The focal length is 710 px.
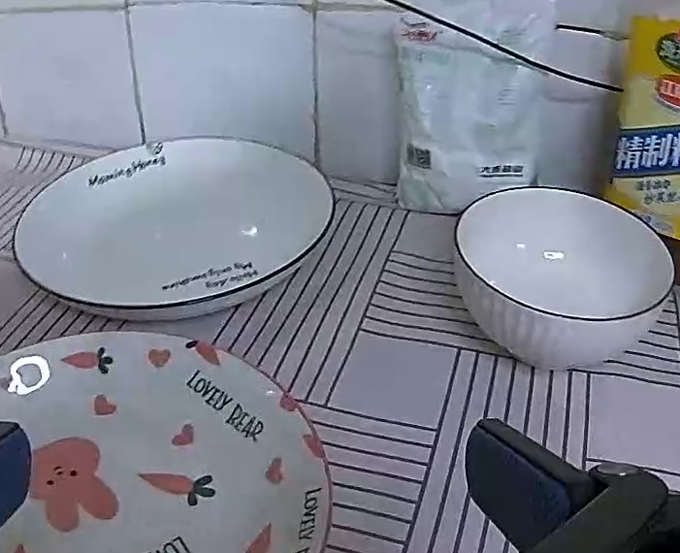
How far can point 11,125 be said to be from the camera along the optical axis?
0.596m

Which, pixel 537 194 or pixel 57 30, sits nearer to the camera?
pixel 537 194

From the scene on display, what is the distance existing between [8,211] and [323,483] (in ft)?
1.163

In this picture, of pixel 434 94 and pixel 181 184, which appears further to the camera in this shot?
pixel 181 184

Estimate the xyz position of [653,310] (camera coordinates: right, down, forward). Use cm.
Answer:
(14.8, 1.6, 31.5)

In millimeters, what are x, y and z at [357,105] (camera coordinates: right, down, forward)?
(14, -123, 508)

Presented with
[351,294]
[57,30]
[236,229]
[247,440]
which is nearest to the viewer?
[247,440]

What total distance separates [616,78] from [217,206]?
28.4 cm

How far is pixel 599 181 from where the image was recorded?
0.487 meters

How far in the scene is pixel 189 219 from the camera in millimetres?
472

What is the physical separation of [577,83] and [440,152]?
0.108 metres

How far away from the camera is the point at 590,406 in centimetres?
34.5

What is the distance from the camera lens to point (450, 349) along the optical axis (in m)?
0.379

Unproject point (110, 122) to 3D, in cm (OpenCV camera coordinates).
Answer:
(-18.9, -12.9, 56.8)

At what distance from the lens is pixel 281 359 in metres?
0.371

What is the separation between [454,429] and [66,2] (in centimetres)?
43.2

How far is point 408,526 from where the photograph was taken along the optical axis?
0.290 m

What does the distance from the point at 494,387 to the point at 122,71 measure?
1.239 ft

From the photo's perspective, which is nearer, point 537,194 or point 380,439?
point 380,439

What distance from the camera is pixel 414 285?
423 mm

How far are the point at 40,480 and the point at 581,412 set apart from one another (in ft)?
0.851

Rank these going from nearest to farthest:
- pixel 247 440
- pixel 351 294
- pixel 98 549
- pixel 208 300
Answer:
pixel 98 549 < pixel 247 440 < pixel 208 300 < pixel 351 294

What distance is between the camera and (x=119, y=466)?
301mm
